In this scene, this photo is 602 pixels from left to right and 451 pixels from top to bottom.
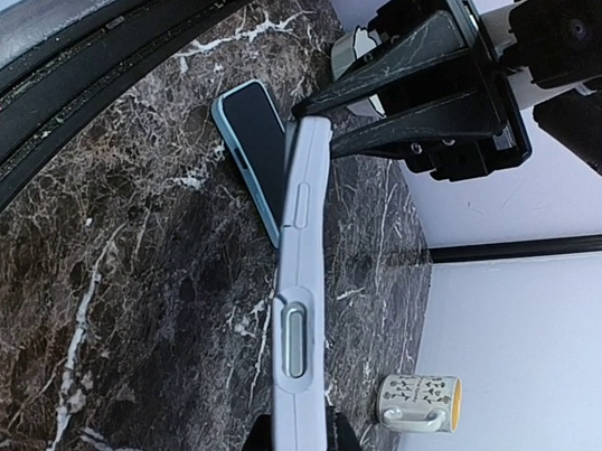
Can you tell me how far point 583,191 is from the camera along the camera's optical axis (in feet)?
2.189

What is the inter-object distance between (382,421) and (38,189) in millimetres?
512

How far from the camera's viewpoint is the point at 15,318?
0.153m

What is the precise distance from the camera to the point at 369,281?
0.539m

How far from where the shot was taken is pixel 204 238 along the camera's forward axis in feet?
0.912

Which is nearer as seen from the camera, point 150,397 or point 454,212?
point 150,397

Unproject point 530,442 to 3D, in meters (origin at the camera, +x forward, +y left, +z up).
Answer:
(0.532, -0.420, -0.391)

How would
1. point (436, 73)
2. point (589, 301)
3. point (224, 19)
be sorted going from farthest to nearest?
point (589, 301) → point (224, 19) → point (436, 73)

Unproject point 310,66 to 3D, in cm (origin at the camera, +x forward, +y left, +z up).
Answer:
(44.9, -1.2, 19.7)

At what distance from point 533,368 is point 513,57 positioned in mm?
706

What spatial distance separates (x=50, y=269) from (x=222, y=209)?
0.483 ft

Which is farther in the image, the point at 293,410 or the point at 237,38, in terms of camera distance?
the point at 237,38

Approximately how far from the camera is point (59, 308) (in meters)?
0.177

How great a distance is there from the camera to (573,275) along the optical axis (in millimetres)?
722

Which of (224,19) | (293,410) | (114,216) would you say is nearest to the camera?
(293,410)

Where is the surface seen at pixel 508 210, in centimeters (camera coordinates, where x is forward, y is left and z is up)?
(77.9, -46.8, 3.5)

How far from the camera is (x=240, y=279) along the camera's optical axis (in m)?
0.308

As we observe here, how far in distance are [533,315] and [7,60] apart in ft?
2.986

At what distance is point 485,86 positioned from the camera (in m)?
0.146

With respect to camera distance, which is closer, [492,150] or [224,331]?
[492,150]

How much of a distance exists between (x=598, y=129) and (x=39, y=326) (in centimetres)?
32.8

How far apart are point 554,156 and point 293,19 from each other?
0.568m

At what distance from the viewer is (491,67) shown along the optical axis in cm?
15.0
